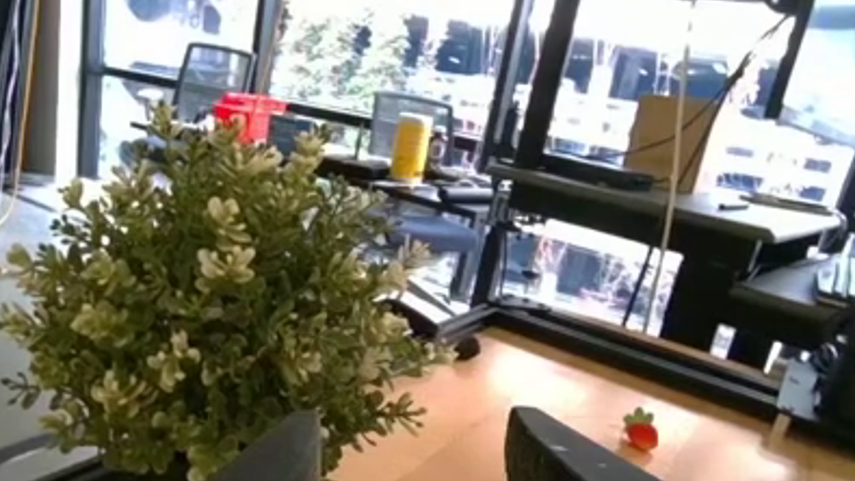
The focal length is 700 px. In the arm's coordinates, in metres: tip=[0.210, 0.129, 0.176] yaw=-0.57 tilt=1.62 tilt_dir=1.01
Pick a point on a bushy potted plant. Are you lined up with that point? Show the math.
Bushy potted plant: pixel (206, 295)
Spot straight below the gripper: below the image
Error right in the image ≈ -0.061 m
Error up in the image ≈ 0.152 m
Image right, in the arm's axes = (cos(yaw), sin(yaw)) = (cos(-0.57), sin(-0.57)) = (0.842, -0.540)
Image up, in the arm's axes = (-sin(yaw), cos(yaw)) = (0.540, 0.842)
Move = error right × image right + error up × image up = -0.061 × (0.842, -0.540) + 0.152 × (0.540, 0.842) = (0.031, 0.161) m
Target = tip + move = (0.210, 0.129) + (0.031, 0.161) = (0.241, 0.290) m
Length of the move = √(0.031² + 0.161²) = 0.164 m
Lined up (within 0.02 m)? 0.164 ≥ 0.02, so no
